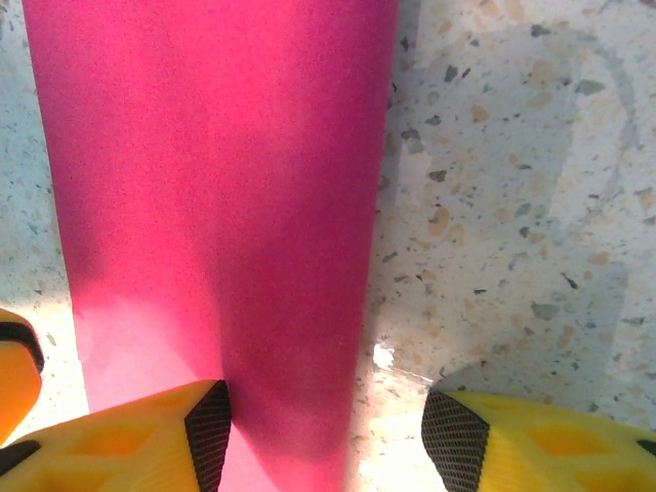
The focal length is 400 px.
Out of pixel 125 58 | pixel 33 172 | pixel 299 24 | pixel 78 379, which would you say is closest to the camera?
pixel 299 24

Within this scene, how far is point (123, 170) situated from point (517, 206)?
0.085m

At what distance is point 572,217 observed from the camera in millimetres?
69

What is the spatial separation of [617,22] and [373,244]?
0.052m

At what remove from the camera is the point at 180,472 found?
66 mm

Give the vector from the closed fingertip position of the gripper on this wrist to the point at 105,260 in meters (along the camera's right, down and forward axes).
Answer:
(-0.060, -0.032, 0.012)

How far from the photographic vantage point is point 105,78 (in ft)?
0.284

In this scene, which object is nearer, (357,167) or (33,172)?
(357,167)

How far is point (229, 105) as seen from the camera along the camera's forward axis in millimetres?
74

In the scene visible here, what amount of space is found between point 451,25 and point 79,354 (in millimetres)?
132

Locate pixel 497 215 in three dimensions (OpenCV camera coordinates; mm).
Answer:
(30, -6, 73)

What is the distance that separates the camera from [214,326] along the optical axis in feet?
0.315

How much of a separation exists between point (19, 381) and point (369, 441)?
0.259 feet

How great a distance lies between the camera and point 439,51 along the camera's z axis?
0.220ft

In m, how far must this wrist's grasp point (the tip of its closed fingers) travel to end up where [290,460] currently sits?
0.020

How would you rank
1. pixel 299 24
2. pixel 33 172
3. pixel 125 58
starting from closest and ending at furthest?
pixel 299 24 < pixel 125 58 < pixel 33 172

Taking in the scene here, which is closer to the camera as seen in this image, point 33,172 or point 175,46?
point 175,46

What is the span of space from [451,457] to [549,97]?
73mm

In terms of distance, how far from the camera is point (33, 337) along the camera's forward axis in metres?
0.097

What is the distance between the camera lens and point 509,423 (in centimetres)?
6.7

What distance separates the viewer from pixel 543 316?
2.98 inches

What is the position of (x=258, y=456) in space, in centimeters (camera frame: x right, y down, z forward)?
(-1.8, 5.2, 10.1)

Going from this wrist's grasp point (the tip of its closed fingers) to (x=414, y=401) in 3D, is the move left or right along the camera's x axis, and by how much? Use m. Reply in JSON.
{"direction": "right", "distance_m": 0.018}

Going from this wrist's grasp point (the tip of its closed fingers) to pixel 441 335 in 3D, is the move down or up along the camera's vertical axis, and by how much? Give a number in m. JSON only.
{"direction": "up", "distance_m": 0.017}

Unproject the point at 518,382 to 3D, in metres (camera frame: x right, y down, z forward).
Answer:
(0.039, 0.027, 0.081)

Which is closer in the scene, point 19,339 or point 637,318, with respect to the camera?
point 637,318
